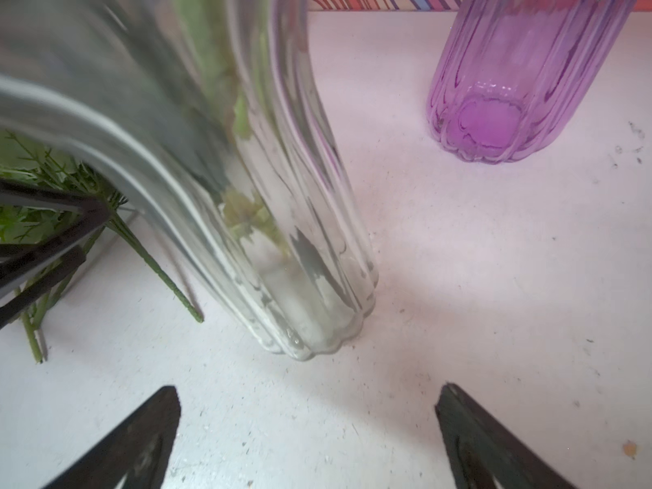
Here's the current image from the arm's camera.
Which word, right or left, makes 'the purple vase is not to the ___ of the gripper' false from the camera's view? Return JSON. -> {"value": "right"}
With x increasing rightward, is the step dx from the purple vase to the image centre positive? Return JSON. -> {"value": "no"}
